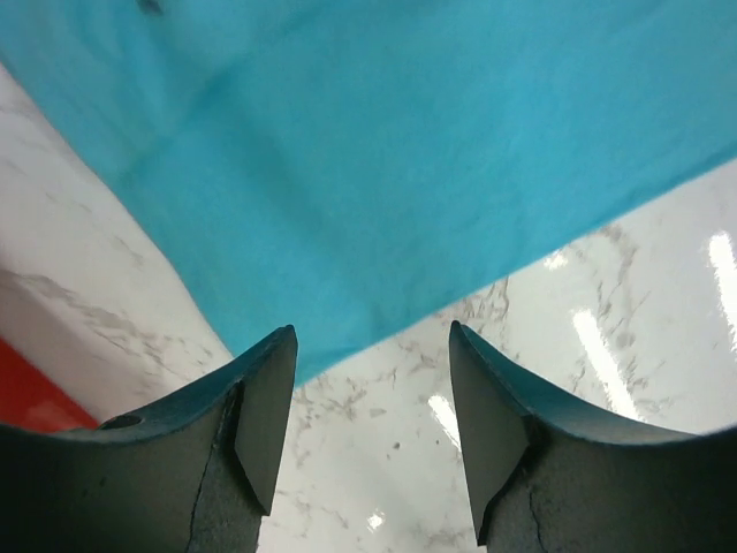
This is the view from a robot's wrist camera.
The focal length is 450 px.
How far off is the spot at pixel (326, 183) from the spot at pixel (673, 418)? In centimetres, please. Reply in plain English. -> Straight-line distance, the spot at pixel (673, 418) to the spot at pixel (326, 183): 29.8 centimeters.
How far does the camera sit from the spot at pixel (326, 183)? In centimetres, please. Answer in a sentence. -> The picture puts the spot at pixel (326, 183) at a depth of 22.5 centimeters.
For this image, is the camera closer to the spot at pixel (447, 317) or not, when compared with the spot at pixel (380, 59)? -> no
